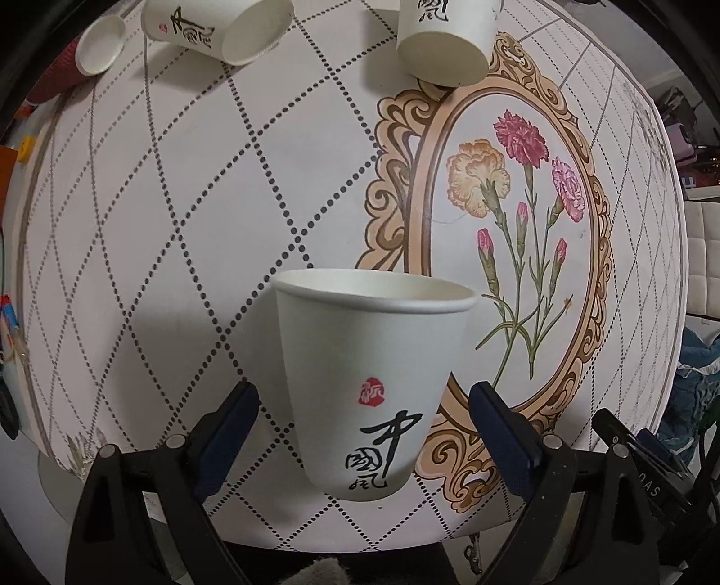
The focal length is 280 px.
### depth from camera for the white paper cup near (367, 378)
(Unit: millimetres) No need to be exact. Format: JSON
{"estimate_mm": 74}

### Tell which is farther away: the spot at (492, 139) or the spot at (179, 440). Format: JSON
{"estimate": "spot at (492, 139)"}

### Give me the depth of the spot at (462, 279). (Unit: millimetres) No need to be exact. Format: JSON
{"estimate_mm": 143}

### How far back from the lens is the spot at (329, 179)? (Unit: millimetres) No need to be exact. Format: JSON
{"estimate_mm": 128}

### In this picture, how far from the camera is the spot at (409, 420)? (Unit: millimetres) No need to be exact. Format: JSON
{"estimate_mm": 82}

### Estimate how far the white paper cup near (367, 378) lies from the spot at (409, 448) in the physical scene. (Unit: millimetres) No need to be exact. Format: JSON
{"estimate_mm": 38}

